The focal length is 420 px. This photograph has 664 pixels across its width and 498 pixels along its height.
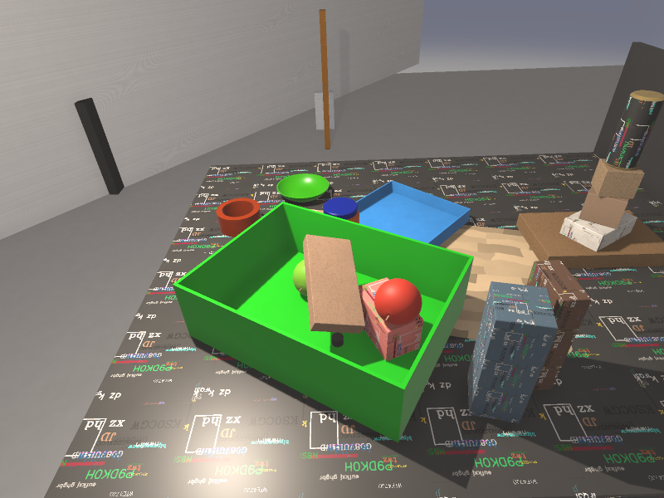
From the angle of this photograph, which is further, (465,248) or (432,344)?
(465,248)

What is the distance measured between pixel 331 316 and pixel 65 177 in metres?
2.473

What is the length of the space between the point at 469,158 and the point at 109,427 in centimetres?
115.7

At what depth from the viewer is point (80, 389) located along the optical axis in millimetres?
1526

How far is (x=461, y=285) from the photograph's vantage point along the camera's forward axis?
26.91 inches

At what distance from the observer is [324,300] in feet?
2.209

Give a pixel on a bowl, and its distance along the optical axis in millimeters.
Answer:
(302, 187), 1177 millimeters

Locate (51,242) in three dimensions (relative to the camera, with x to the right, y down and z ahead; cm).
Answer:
(-152.8, -3.4, 229.8)

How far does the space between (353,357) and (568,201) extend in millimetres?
752

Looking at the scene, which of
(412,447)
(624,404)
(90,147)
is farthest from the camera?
(90,147)

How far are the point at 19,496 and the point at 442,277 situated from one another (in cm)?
138.5

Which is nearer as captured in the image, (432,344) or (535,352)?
(535,352)

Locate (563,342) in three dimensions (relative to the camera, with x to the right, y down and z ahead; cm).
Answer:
(31.6, 12.7, 57.4)

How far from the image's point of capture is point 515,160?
1.283m

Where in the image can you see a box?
(332,285)

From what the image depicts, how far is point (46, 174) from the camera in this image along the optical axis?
2.408 meters

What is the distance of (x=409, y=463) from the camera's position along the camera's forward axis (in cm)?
55.6

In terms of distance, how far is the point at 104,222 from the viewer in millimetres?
2454

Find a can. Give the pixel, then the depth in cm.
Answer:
[634,129], 75.1 cm

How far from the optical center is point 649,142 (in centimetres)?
109.2
